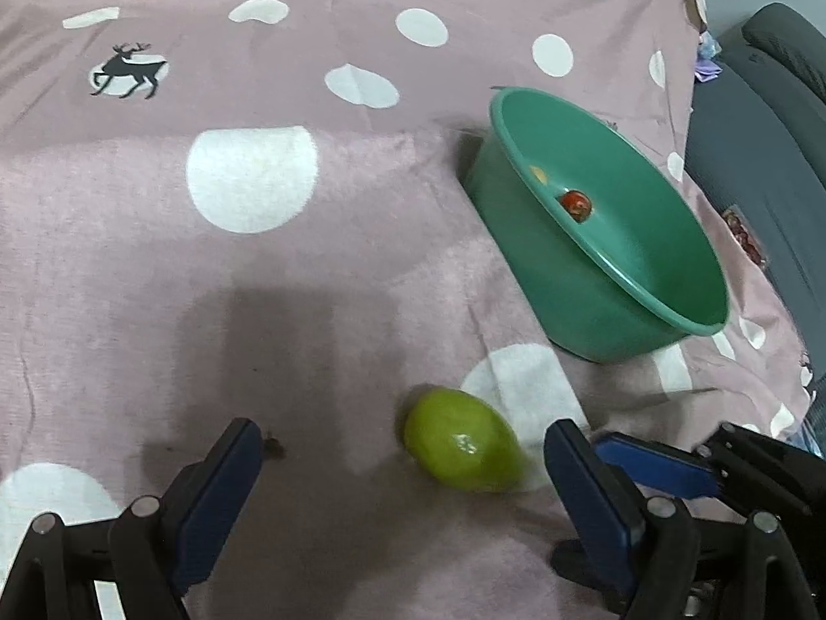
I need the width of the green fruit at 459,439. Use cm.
3.3 cm
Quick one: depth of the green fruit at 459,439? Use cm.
13.7 cm
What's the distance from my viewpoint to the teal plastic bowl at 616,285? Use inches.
6.5 in
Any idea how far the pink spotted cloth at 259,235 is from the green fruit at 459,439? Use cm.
12.9 cm
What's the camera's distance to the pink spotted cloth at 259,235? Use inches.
7.1 in
